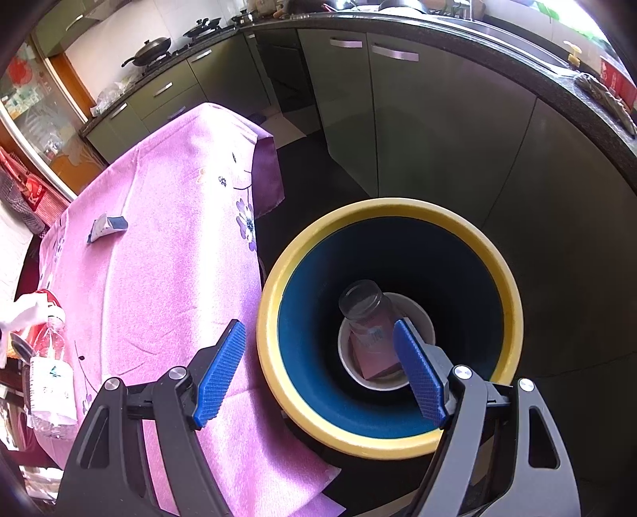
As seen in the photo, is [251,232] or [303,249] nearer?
[303,249]

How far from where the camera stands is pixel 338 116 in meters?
0.79

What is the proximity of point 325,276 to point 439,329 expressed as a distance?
17.2 cm

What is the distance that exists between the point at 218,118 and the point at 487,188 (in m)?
0.49

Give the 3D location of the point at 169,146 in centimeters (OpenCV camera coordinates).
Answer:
(-22.9, -17.9, 30.1)

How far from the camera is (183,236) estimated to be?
20.6 centimetres

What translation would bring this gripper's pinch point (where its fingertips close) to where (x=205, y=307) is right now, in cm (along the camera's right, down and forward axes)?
(-8.4, -0.3, 4.0)

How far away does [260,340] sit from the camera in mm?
190

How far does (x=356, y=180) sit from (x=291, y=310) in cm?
90.2

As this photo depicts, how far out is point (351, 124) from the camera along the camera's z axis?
0.74 metres

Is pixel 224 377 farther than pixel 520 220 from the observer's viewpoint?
No

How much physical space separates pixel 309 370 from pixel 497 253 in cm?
22.0

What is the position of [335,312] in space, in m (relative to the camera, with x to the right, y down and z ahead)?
(0.024, 0.066, 0.314)

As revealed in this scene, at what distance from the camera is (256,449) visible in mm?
149

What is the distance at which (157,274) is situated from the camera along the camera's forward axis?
194 mm

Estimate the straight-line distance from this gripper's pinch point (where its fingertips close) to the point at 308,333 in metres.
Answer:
0.14

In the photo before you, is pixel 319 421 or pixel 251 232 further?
pixel 251 232

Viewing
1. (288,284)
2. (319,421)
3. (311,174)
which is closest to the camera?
(319,421)

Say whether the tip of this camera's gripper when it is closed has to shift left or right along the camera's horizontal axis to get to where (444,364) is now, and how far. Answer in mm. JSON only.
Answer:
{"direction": "right", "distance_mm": 46}

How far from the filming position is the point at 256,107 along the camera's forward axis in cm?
152.2

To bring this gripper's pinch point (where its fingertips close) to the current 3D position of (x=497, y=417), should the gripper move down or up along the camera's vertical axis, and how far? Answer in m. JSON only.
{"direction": "down", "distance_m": 0.018}

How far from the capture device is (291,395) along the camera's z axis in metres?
0.17

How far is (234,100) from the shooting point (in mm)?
1395

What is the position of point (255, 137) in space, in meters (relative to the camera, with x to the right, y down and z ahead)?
(-0.107, -0.219, 0.384)

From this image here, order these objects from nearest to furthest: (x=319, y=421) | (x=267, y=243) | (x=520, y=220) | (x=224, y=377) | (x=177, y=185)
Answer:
(x=224, y=377) < (x=319, y=421) < (x=177, y=185) < (x=520, y=220) < (x=267, y=243)

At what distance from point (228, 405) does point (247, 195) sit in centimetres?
26.4

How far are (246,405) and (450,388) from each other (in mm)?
155
